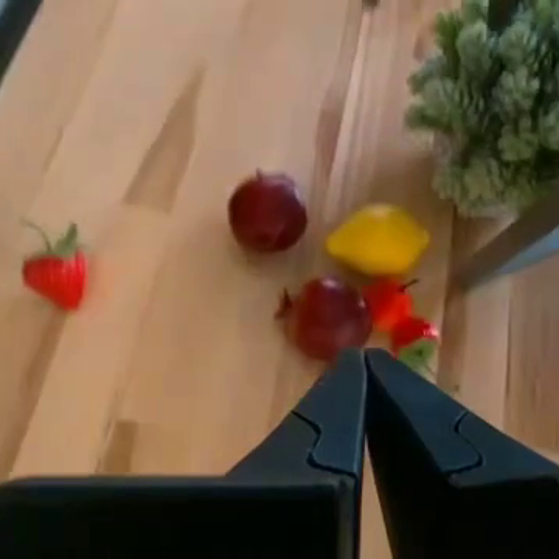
With the origin at the yellow lemon and x increasing to the left in the image, is the fruit at [269, 219]'s x coordinate negative or positive? Positive.
Suppose the robot wants the yellow lemon to leave its view as fast as possible. Should it rotate the camera right or left? Left.
